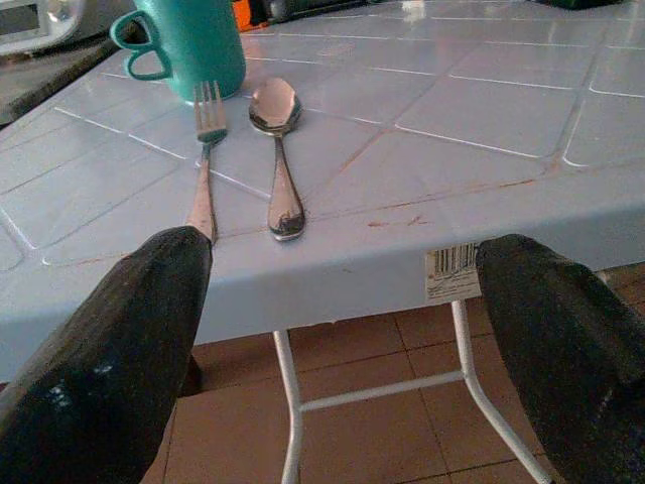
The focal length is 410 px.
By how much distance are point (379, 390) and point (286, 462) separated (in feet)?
0.777

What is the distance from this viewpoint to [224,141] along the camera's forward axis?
0.303 m

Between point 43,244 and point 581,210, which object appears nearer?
point 581,210

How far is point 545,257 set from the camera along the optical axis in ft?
0.270

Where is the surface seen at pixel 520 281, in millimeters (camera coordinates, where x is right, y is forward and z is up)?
(40, 83, -9)

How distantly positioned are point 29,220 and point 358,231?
0.207 meters

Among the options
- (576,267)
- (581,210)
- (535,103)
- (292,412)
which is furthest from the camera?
(292,412)

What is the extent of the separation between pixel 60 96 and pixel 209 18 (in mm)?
309

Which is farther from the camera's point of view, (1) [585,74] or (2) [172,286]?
(1) [585,74]

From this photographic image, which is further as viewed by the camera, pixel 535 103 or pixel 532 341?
pixel 535 103

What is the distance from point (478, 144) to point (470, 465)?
0.746 meters

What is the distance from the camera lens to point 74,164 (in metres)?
0.317

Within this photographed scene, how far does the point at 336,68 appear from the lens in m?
0.416

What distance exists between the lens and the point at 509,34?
426 mm

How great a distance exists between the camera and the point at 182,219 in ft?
0.740

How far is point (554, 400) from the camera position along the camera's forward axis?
0.071m

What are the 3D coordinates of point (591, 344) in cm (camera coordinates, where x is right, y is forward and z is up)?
(4.1, 6.2, -1.6)

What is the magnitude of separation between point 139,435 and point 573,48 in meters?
0.431

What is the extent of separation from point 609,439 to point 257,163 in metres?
0.235

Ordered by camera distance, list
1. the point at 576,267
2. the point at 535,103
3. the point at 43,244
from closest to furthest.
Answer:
the point at 576,267
the point at 43,244
the point at 535,103

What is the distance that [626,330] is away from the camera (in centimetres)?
6.2

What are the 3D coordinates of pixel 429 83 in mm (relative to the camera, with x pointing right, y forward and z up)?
(88, 337, 126)

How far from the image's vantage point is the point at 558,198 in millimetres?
192
